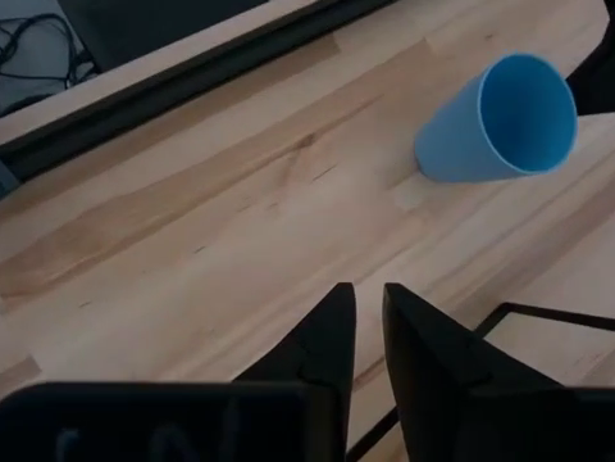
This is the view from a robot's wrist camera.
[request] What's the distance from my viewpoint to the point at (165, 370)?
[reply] Looks like 29 cm.
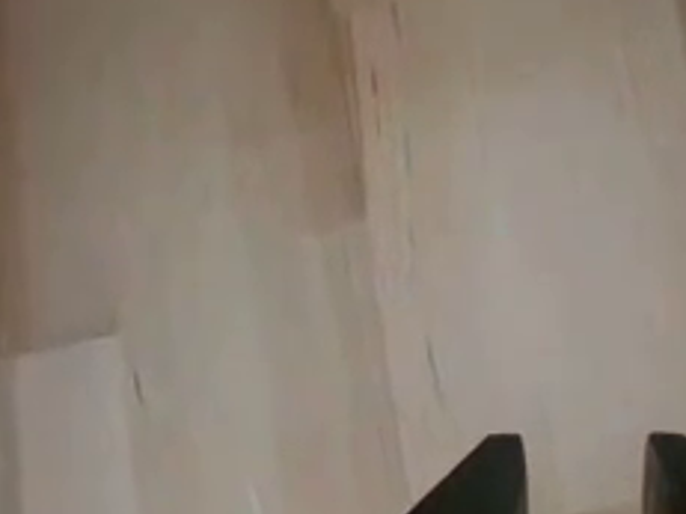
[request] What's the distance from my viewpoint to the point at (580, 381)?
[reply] Looks like 29 cm.
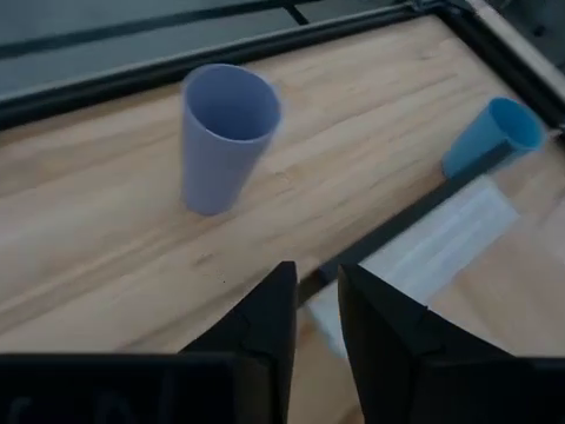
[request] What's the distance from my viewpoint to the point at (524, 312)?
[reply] Looks like 45 cm.
